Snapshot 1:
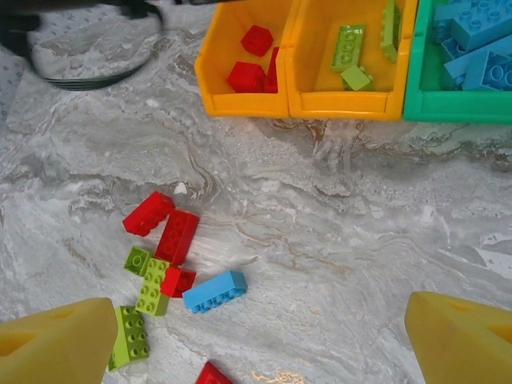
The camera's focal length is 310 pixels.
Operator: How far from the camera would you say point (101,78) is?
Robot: That's 596 mm.
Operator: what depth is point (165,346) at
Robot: Around 365 mm.
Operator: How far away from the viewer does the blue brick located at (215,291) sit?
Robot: 328 mm or so.
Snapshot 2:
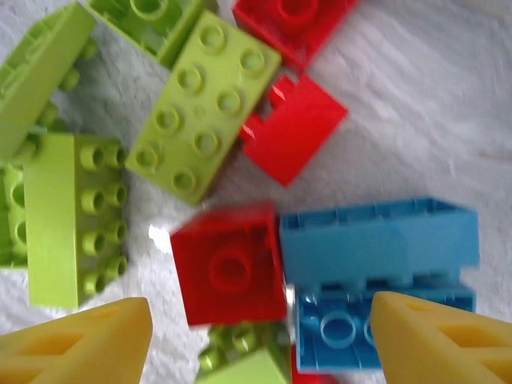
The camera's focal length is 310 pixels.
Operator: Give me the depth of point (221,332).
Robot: Maybe 129 mm.
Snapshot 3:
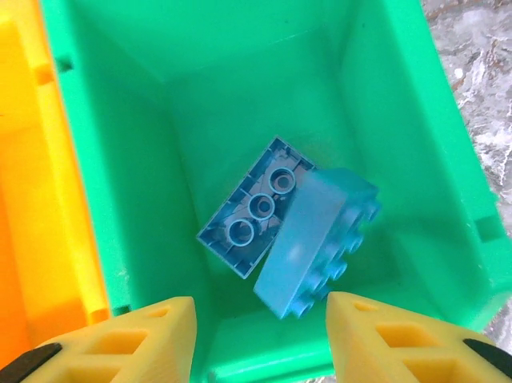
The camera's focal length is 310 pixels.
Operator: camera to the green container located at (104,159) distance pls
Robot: Somewhere near 104 mm.
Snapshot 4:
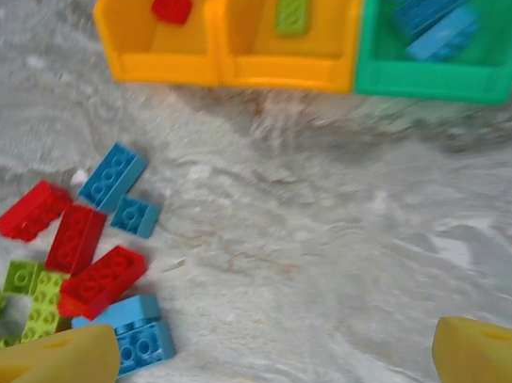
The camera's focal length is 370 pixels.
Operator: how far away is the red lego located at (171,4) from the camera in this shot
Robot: The red lego located at (171,4) sits about 404 mm away.
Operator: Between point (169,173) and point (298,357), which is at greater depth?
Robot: Point (169,173), by depth.
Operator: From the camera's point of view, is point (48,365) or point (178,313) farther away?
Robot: Looks like point (178,313).
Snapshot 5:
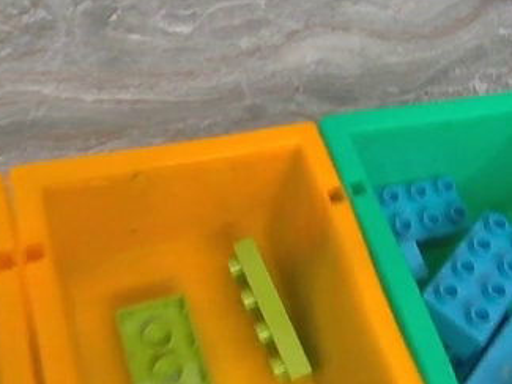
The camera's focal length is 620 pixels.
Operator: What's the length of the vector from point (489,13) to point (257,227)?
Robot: Around 248 mm.
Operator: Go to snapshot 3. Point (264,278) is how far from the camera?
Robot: 136 mm, roughly.
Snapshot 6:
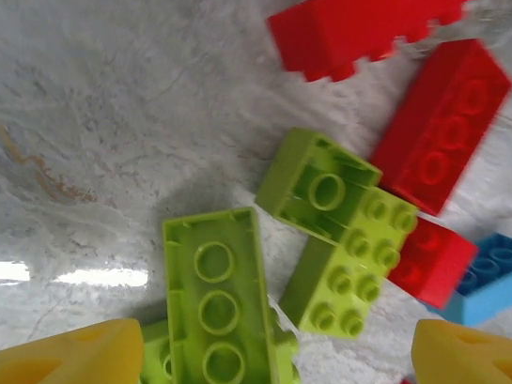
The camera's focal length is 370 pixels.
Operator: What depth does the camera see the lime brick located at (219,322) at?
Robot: Maybe 117 mm.
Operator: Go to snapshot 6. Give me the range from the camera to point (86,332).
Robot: It's roughly 81 mm from the lens.
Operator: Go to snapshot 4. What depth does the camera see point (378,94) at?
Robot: Its depth is about 310 mm.
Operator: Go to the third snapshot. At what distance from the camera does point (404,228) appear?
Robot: Roughly 134 mm.
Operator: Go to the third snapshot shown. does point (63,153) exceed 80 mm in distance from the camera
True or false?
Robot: True.
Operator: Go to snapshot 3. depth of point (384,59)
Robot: The depth is 106 mm.
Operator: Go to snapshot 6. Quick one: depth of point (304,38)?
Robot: The depth is 110 mm.
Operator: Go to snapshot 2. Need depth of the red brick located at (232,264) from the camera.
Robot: Depth: 100 mm.
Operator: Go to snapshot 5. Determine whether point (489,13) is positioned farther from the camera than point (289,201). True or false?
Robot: True.
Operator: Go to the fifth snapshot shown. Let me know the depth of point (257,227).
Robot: Point (257,227) sits about 298 mm away.
